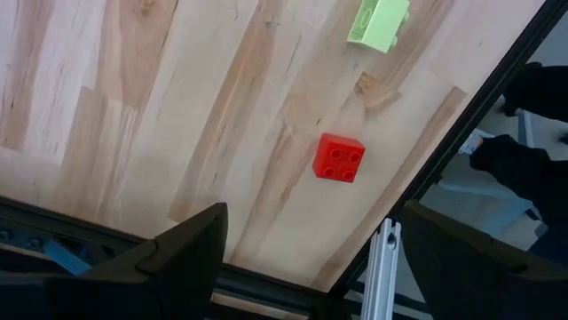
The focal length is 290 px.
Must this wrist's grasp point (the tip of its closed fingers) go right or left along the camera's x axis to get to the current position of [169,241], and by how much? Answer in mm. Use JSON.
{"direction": "left", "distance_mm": 40}

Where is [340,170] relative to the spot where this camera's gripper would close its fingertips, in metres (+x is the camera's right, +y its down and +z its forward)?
(0.032, -0.014, 0.117)

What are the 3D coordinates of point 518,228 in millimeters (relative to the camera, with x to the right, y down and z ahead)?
(1039, 293, 1271)

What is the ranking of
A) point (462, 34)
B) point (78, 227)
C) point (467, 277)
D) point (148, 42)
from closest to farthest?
point (467, 277) → point (148, 42) → point (462, 34) → point (78, 227)

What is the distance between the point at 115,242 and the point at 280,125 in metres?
0.169

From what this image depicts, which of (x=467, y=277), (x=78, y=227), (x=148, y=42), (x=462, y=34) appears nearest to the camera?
(x=467, y=277)

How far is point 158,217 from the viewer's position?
25.0 cm

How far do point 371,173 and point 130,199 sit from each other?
8.20 inches

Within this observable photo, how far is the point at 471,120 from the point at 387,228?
12.1cm

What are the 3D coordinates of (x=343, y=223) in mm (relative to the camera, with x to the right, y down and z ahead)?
(54, 58, 275)

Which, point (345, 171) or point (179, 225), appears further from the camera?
point (345, 171)

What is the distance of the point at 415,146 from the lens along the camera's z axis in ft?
0.816

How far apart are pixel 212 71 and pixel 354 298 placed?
0.258m

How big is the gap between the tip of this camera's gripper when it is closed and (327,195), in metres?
0.153

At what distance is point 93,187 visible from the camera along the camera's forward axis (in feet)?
0.759

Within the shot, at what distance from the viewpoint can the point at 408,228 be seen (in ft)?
0.316

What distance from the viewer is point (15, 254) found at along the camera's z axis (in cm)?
22.7

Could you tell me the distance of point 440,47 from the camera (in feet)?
0.710

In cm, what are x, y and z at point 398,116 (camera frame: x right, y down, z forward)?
(9.2, -3.8, 23.6)

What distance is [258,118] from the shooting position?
0.224 metres

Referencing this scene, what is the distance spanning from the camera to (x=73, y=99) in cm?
20.2

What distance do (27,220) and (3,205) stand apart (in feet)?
0.070

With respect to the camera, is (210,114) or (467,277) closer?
(467,277)

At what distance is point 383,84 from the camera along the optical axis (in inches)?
8.79

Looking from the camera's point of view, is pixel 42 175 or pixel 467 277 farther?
pixel 42 175

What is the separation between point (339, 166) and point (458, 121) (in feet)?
0.372

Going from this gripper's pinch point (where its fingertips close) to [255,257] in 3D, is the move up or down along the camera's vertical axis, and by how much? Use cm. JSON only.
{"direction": "down", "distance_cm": 7.3}
